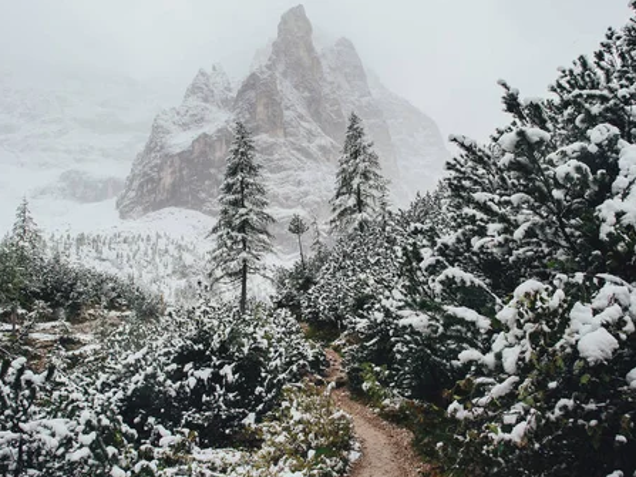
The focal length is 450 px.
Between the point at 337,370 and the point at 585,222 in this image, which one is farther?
the point at 337,370

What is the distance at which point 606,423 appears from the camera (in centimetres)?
269

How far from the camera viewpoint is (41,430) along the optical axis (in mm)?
3678

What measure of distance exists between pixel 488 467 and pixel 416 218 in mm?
28310

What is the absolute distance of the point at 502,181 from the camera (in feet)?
15.8

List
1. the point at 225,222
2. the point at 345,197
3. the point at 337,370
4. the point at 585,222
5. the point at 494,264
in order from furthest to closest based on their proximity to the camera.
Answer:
the point at 345,197
the point at 225,222
the point at 337,370
the point at 494,264
the point at 585,222

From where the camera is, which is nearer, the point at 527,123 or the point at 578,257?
the point at 578,257

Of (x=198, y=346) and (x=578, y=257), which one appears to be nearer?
(x=578, y=257)

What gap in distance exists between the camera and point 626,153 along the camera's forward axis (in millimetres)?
3626

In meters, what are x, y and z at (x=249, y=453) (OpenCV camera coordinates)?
(-1.21, 3.79, 8.02)

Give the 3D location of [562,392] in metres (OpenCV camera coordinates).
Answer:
(1.64, 1.03, 3.04)

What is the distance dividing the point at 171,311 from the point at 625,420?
1088cm

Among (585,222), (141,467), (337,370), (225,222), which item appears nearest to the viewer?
(585,222)

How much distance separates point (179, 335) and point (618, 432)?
9.51 m

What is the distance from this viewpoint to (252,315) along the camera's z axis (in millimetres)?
13925

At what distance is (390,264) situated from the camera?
14.8 metres

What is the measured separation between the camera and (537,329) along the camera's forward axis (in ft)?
9.93

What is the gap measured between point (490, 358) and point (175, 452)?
5.61 meters

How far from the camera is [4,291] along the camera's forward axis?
2781cm

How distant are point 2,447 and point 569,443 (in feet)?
14.0

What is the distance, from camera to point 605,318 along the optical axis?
2758 mm

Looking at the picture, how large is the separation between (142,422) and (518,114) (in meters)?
8.08

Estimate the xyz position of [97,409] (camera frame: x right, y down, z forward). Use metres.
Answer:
(-2.59, 2.00, 5.29)
